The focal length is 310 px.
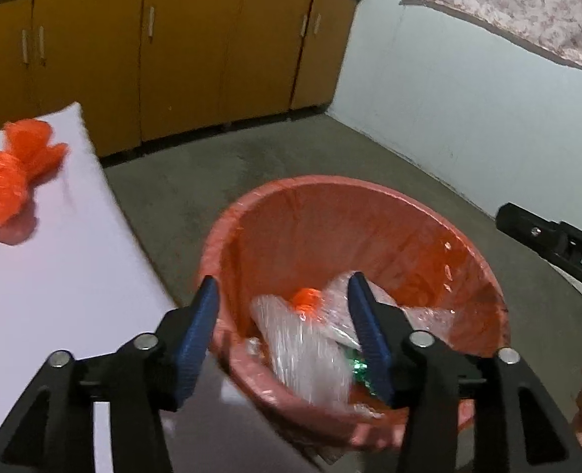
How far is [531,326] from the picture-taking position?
0.84m

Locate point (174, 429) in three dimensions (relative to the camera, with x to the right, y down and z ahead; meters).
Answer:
(-0.057, 0.099, 0.125)

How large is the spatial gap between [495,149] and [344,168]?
742mm

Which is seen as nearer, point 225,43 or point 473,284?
point 473,284

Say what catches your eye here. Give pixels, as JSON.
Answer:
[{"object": "table", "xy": [11, 303]}]

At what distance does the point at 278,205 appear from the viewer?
306 mm

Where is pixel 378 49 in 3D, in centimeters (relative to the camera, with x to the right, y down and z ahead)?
(47.1, -96.7, 135.7)

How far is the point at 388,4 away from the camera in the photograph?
3.896 ft

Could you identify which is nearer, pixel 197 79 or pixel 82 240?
pixel 82 240

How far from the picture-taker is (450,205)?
130.0cm

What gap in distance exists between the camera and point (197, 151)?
1.23 meters

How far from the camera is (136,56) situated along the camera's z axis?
81.4cm

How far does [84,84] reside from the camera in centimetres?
73.9

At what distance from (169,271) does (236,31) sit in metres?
0.93

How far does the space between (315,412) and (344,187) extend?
243 millimetres

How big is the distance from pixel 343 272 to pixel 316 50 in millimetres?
1365

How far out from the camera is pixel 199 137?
1.31 m

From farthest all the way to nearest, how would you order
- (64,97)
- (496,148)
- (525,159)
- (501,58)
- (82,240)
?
(496,148), (525,159), (501,58), (64,97), (82,240)
